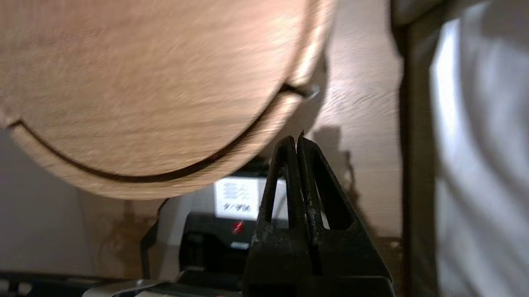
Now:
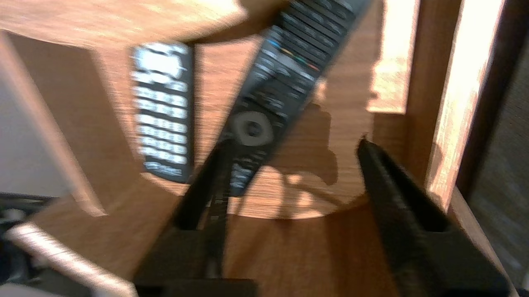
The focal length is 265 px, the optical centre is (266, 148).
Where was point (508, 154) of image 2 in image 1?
[420, 236]
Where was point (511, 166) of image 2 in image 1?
[423, 246]
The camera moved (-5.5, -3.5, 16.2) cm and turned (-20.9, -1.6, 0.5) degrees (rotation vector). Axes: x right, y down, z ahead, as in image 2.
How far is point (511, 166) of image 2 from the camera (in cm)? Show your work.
In image 1: (423, 246)
Lens distortion: small
Without the rotation = (423, 246) rotated by (20.9, 1.6, -0.5) degrees = (423, 145)
Parallax in x = 423 - 511 = -88 px
Pixels from centre = 423 - 266 = 157 px
Depth = (focal length * move right - pixels from centre * move ahead) / parallax = (265 * (-5.5) - 157 * 16.2) / (-88) = (-1457.5 - 2543.4) / (-88) = -4000.9 / (-88) = 45.5 cm
